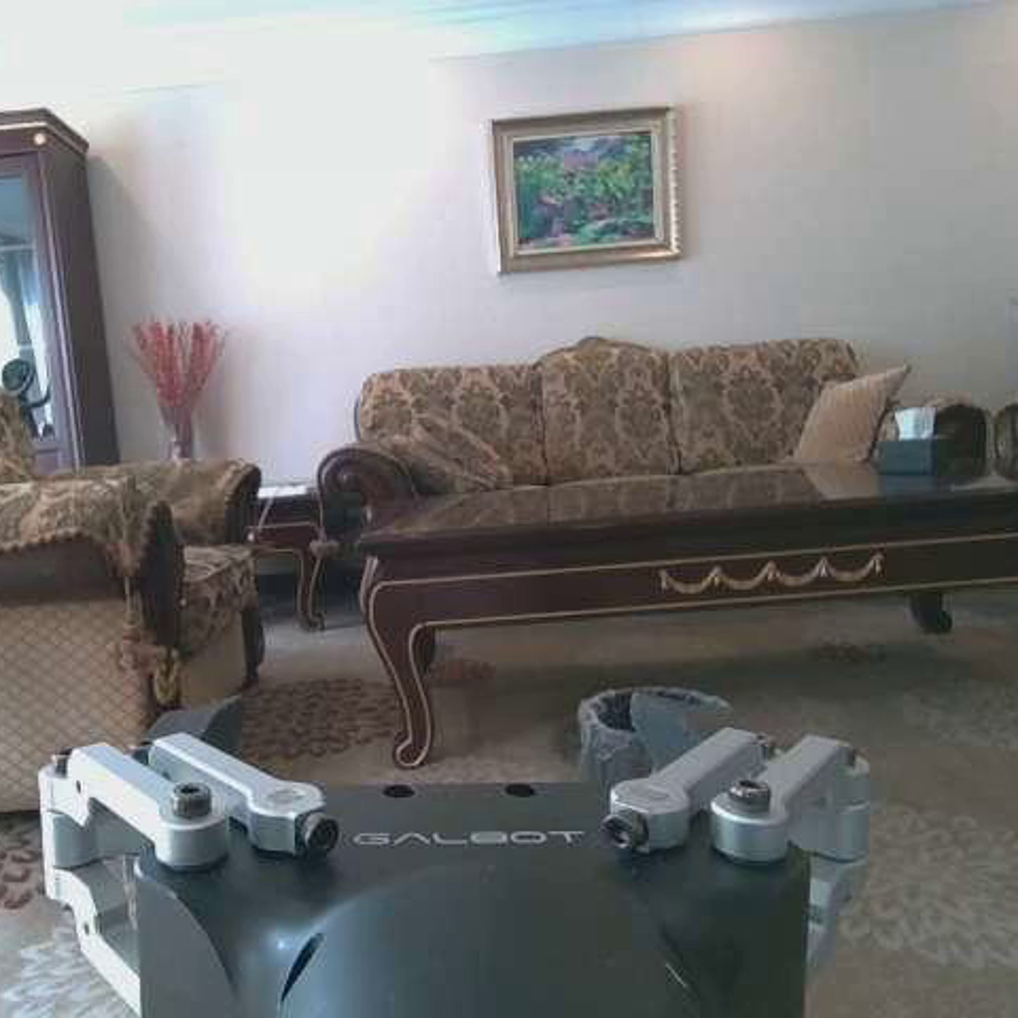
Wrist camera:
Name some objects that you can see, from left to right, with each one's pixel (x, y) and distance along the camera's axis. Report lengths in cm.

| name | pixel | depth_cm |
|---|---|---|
| glass vase | [179, 420] | 360.8 |
| red dried flower | [179, 357] | 363.1 |
| dark wooden side table | [289, 520] | 299.3 |
| beige throw pillow | [442, 457] | 297.3 |
| brown floral sofa | [588, 410] | 342.4 |
| gold framed painting | [601, 187] | 361.4 |
| beige throw pillow | [843, 423] | 307.4 |
| tissue box | [932, 454] | 197.3 |

